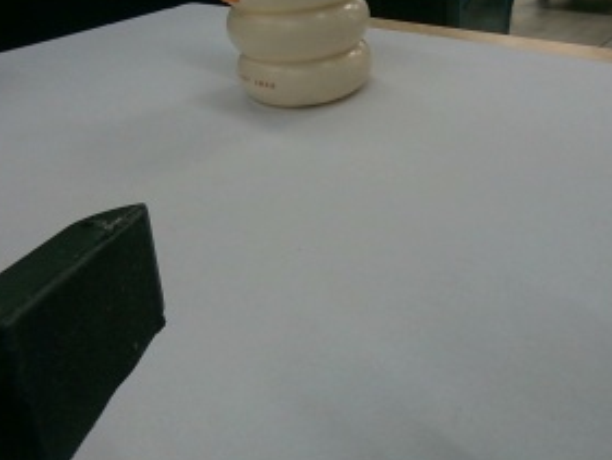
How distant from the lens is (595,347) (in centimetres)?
15.0

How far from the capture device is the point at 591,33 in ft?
8.456

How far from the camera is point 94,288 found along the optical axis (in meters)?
0.075

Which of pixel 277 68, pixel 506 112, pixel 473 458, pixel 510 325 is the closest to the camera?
pixel 473 458

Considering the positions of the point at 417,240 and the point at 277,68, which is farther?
the point at 277,68

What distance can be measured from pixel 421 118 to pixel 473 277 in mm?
155

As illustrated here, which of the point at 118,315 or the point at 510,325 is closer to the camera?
the point at 118,315

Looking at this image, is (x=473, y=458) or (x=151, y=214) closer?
(x=473, y=458)

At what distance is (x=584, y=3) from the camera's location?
3.097 m

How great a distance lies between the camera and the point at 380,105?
1.090ft

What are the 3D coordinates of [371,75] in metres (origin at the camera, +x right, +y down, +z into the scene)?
(0.054, -0.127, 0.385)

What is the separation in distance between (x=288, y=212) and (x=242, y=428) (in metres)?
0.116

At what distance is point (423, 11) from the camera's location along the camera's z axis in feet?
5.037

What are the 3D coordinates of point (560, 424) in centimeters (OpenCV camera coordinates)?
(7.5, 5.7, 13.2)

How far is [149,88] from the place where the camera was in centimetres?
41.7

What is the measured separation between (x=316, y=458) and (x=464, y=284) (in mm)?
88

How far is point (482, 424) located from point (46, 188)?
0.272 meters

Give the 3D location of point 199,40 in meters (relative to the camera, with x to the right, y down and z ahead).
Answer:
(-0.114, -0.206, 0.527)

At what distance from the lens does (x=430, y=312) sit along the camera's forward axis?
0.573 feet

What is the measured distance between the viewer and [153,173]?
29.4cm

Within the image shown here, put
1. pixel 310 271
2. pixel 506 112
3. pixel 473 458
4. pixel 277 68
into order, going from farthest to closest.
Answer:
pixel 277 68, pixel 506 112, pixel 310 271, pixel 473 458

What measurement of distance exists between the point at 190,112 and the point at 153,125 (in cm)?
2.9

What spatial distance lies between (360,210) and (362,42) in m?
0.170
